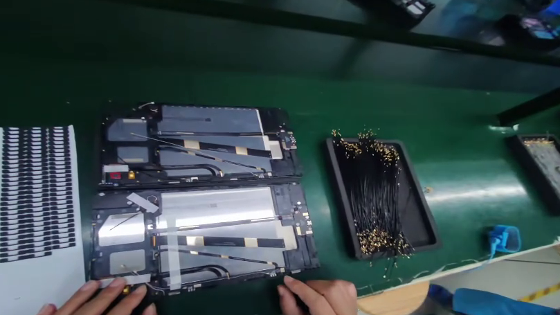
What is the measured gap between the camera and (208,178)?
0.882 feet

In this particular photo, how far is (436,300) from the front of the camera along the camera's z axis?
1.010 meters

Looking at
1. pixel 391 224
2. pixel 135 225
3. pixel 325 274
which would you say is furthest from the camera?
pixel 391 224

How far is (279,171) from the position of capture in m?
0.301

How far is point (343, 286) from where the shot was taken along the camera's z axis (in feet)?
0.700

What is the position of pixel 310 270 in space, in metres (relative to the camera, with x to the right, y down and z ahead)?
(0.038, 0.184, 0.238)

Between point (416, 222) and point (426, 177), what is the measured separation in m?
0.132

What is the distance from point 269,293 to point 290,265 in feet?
0.163

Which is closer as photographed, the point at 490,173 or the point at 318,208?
the point at 318,208

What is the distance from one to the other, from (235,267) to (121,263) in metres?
0.117

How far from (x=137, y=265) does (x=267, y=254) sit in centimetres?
14.0

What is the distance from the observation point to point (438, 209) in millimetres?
374

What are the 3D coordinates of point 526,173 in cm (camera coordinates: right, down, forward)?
(56.5, 5.1, 51.5)

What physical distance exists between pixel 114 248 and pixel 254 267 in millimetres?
151

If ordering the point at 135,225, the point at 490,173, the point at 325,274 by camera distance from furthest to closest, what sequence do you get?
1. the point at 490,173
2. the point at 325,274
3. the point at 135,225

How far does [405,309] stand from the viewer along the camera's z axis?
0.532m

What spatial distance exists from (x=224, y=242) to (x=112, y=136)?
0.212 m

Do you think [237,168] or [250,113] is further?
[250,113]

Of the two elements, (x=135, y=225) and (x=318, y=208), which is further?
(x=318, y=208)

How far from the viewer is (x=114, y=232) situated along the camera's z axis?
20.8 cm

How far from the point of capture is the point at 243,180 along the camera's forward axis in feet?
0.920

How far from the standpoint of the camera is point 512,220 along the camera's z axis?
416mm

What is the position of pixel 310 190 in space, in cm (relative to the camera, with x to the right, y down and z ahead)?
(4.6, 6.8, 32.8)
